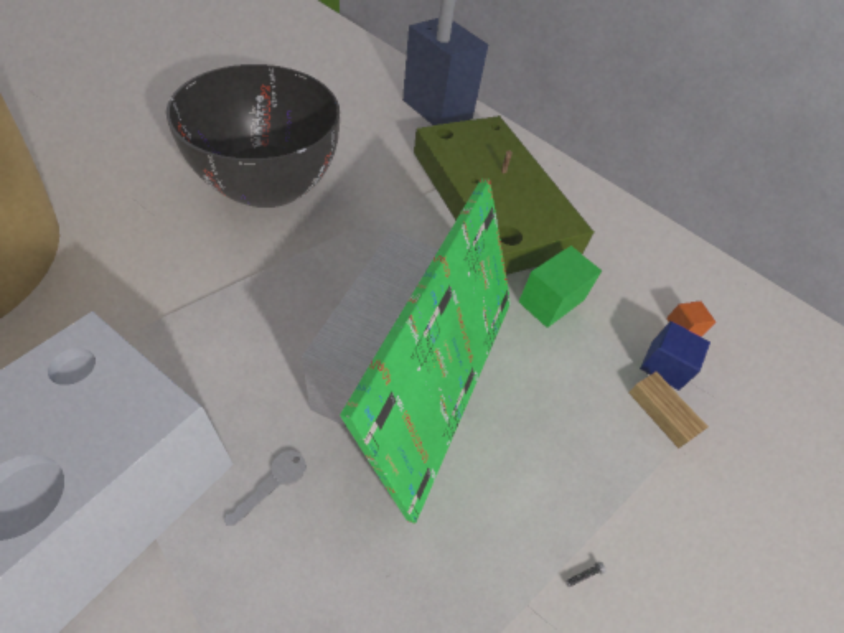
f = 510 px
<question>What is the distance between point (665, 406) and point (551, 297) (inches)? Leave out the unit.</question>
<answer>3.9</answer>
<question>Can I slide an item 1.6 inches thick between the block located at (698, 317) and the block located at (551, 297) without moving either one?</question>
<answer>yes</answer>
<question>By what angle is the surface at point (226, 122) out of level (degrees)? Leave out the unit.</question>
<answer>64</answer>
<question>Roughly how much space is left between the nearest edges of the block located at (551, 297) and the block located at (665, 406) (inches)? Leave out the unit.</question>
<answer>2.7</answer>
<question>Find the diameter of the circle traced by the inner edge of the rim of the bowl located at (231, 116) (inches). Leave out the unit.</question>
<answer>4.7</answer>
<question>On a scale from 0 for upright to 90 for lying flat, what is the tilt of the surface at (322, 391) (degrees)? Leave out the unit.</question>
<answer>0</answer>
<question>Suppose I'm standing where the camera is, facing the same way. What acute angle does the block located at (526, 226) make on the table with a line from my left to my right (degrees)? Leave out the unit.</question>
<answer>67</answer>
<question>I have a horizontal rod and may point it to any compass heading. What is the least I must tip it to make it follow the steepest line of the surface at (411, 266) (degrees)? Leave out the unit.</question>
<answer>0</answer>
